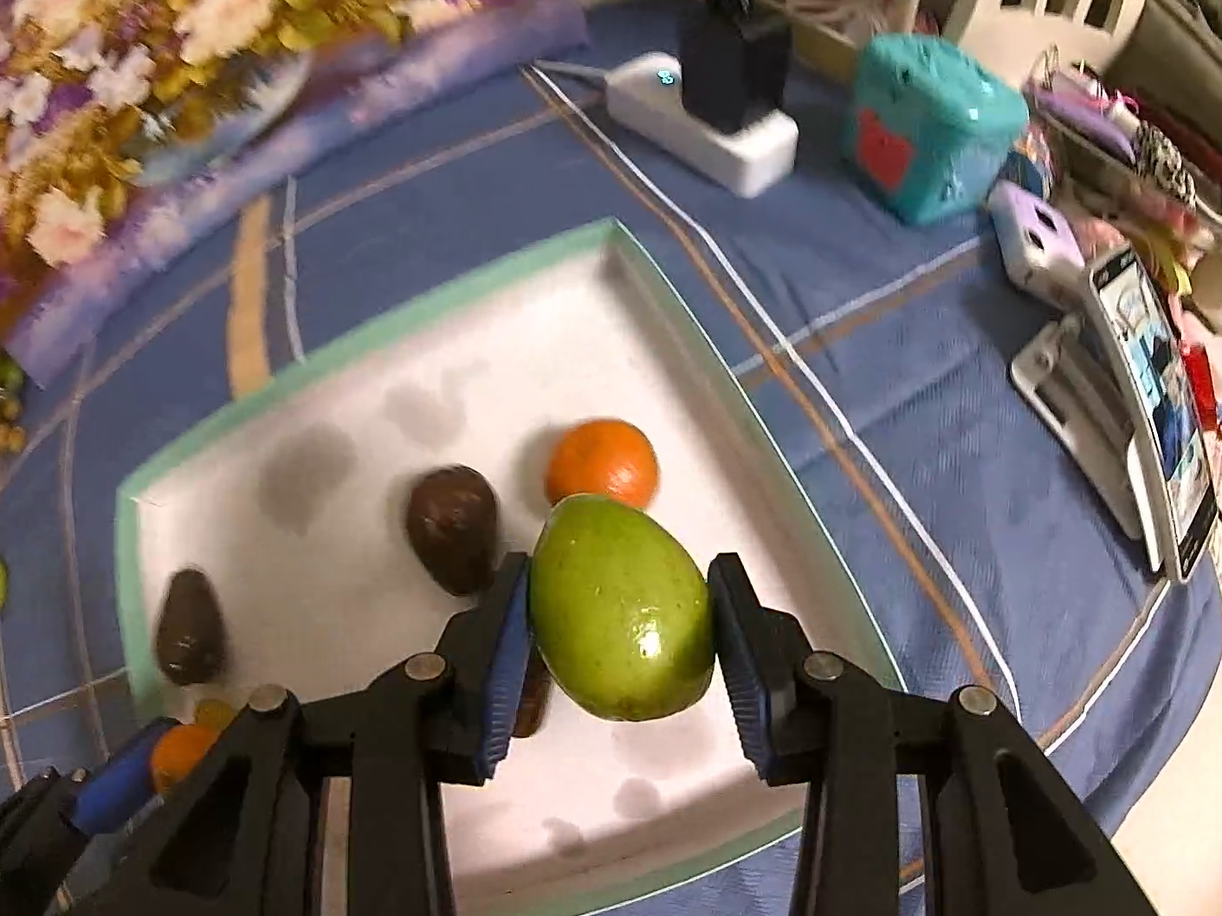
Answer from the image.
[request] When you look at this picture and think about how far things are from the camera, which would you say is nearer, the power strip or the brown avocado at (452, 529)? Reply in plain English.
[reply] the brown avocado
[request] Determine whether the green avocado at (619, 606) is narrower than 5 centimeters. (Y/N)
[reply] Y
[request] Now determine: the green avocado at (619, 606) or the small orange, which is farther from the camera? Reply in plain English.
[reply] That's the small orange.
